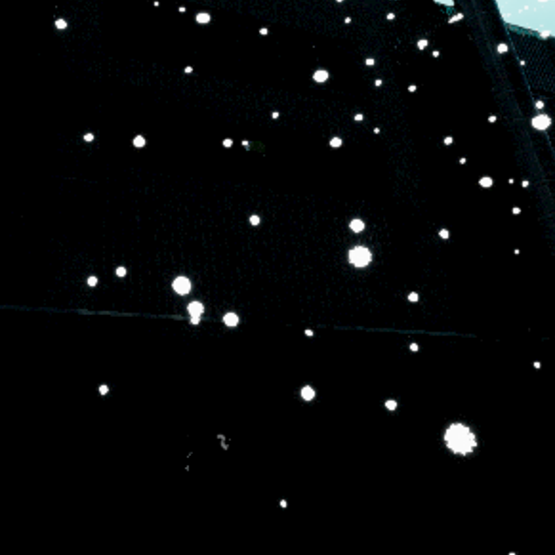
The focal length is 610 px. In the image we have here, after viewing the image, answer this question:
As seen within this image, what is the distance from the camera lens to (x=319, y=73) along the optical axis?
21.9 ft

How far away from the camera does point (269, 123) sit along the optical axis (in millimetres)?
13688

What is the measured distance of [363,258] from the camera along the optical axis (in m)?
4.83

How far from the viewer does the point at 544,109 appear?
19.6m

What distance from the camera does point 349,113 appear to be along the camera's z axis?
1511cm

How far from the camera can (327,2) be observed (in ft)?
52.9

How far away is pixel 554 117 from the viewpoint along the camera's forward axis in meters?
19.7

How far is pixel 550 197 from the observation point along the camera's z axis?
14754mm

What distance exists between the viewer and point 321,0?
1604cm
